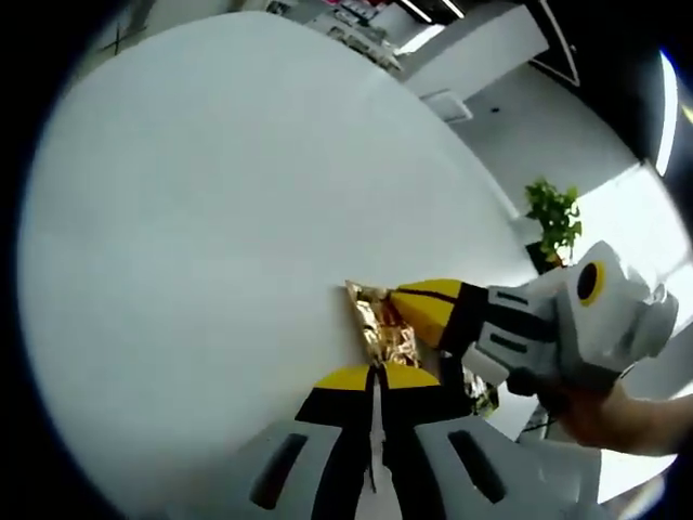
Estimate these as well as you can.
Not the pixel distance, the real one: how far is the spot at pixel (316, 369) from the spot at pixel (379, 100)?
0.492 m
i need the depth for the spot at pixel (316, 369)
0.111 m
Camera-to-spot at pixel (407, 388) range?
0.088 m
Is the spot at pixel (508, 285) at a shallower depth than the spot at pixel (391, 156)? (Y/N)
N
